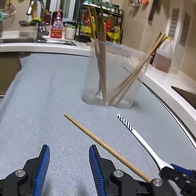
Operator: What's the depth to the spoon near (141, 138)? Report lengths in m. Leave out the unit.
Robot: 0.269
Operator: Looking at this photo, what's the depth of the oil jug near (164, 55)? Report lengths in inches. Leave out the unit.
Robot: 32.4
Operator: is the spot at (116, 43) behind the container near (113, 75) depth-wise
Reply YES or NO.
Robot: YES
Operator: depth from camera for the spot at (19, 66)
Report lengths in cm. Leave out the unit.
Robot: 66.6
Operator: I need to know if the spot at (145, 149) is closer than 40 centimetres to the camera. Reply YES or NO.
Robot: YES
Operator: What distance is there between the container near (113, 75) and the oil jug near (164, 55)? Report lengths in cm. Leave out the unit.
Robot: 71.2
